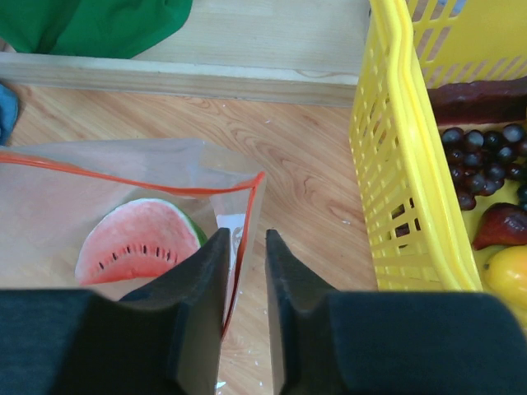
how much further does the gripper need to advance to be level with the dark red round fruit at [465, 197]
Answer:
13.6 centimetres.
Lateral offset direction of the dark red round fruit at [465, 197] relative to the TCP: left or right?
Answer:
Right.
